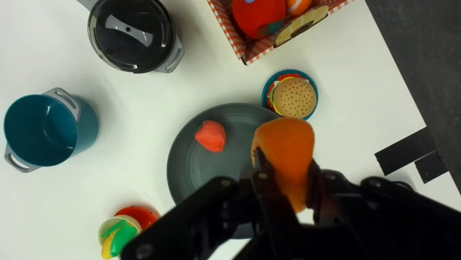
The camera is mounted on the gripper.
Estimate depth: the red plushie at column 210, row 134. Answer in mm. 439 millimetres.
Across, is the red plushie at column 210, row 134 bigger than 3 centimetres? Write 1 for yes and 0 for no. 1
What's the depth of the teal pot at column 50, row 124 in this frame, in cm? 47.4 centimetres.
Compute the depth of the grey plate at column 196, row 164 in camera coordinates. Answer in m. 0.493 metres.
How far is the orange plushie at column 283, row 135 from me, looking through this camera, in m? 0.155 metres.
